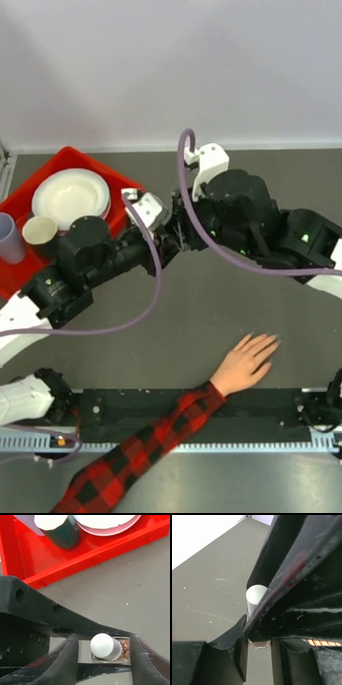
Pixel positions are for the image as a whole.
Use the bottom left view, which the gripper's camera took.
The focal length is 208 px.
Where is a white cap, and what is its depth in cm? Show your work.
Position in the image: (105, 646)
Opposite edges: (106, 633), (106, 660)
Apparent span = 660 - 633 = 27 px
Actual span: about 1.7 cm
Distance = focal length * actual span / apparent span = 208 * 1.7 / 27 = 13.1 cm
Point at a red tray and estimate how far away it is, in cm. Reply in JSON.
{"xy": [99, 561], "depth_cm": 52.9}
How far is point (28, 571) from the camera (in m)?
0.588
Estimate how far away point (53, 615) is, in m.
0.139
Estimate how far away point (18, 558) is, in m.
0.582
